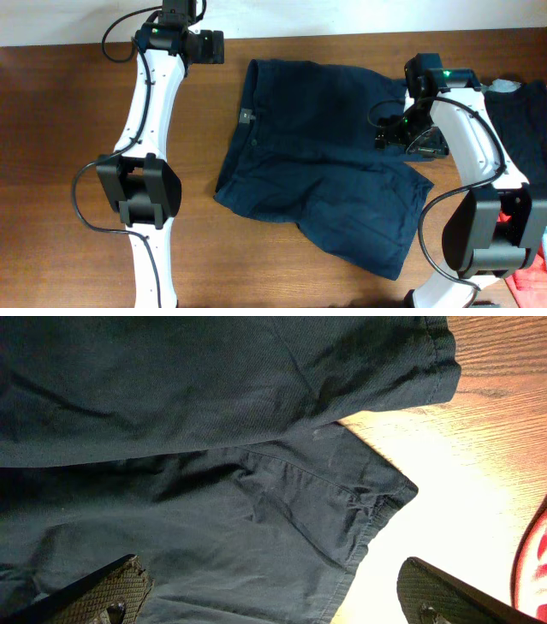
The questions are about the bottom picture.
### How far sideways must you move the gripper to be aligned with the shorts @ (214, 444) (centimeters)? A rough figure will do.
left 3 cm

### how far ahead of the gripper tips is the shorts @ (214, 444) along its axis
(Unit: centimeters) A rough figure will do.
8 cm

